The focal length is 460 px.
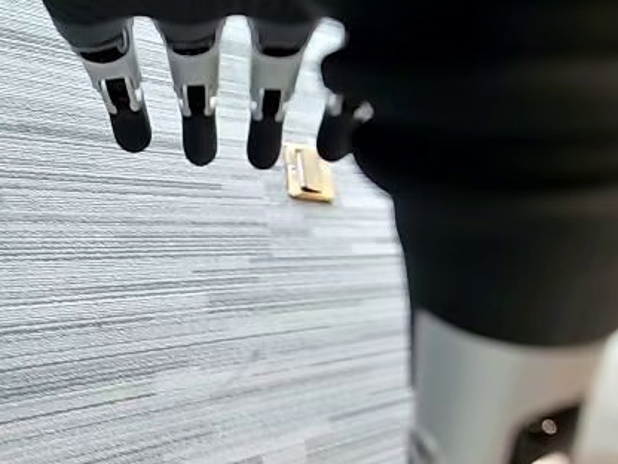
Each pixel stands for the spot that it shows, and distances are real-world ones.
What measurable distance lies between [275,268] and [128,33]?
70.3cm

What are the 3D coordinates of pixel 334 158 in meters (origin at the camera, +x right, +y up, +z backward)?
(0.009, 0.027, -0.172)

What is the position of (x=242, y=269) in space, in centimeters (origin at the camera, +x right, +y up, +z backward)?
(-11.1, -6.3, -76.3)

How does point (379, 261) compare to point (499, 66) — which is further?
point (379, 261)

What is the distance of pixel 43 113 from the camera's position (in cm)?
60.4

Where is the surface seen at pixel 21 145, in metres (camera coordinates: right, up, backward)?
(-0.377, 0.114, -0.580)

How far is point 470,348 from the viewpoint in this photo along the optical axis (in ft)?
0.205

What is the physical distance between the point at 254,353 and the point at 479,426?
0.710m

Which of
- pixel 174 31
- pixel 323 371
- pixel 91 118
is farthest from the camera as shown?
pixel 323 371

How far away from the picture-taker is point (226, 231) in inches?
29.82

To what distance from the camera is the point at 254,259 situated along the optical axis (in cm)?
78.3

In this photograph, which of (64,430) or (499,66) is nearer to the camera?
(499,66)

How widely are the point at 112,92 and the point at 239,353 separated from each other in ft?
2.075

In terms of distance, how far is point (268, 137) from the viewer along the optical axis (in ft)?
0.584

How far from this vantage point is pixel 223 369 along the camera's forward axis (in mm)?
707

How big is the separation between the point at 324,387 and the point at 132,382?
0.347 metres

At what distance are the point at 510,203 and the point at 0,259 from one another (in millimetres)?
636

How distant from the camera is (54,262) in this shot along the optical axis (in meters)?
0.580

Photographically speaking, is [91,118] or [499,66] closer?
[499,66]

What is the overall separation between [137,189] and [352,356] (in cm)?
49.9

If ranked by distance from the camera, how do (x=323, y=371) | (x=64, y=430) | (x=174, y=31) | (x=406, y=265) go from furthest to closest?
(x=323, y=371), (x=64, y=430), (x=174, y=31), (x=406, y=265)

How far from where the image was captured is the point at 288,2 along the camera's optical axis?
7.7 centimetres

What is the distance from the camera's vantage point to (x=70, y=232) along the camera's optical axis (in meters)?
0.599
